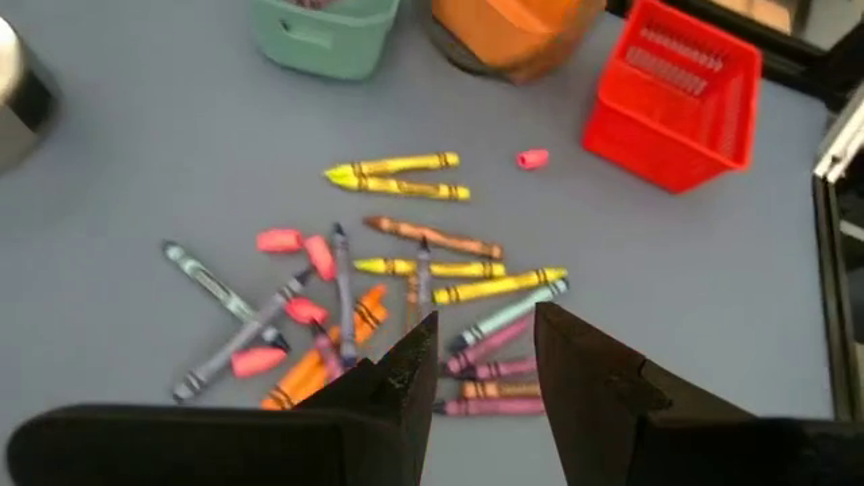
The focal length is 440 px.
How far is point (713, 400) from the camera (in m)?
0.06
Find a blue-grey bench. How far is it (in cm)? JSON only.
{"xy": [123, 191], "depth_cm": 25.9}
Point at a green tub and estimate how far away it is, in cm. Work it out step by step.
Pixel: (327, 31)
Opposite edges: (255, 40), (385, 40)
Apparent size = 385 - 255 = 130 px
Actual size ~ 9.2 cm
Distance = focal length * actual size / apparent size = 440 * 9.2 / 130 = 31.1 cm
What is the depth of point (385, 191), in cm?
29.1
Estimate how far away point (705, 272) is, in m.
0.32
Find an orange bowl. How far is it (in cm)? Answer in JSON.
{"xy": [512, 31], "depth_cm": 32.1}
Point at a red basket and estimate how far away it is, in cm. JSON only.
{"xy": [671, 95], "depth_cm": 40.1}
